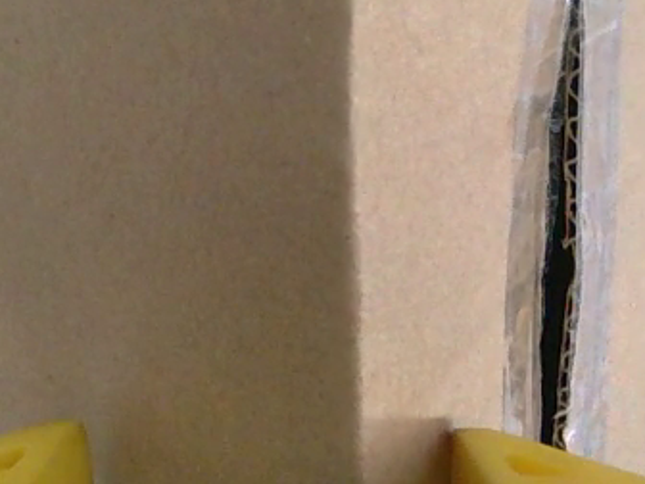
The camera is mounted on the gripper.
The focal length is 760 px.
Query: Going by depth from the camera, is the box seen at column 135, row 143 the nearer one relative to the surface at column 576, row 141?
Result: Yes
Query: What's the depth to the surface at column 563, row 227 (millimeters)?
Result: 120 millimeters
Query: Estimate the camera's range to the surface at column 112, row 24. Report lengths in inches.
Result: 3.2 inches
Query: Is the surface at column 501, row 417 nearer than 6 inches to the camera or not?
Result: Yes
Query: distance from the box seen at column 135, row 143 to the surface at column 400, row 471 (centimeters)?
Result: 4.6 centimeters
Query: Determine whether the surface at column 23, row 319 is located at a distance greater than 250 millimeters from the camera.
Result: No
